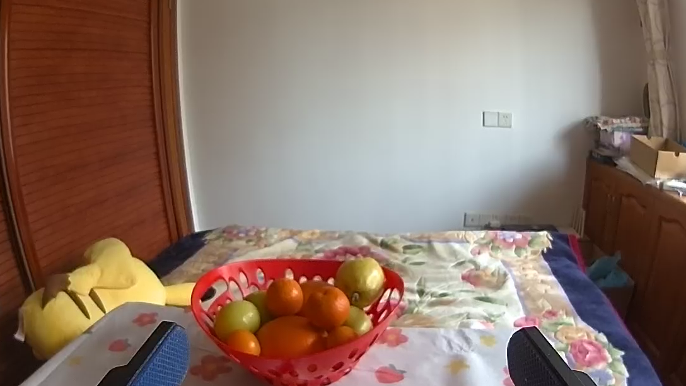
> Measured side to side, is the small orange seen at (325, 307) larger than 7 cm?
Nope
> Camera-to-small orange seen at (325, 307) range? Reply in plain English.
Around 38.2 cm.
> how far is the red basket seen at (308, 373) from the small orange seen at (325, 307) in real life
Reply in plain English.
They're about 6.9 cm apart.
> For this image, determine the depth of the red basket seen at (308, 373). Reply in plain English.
34.8 cm.
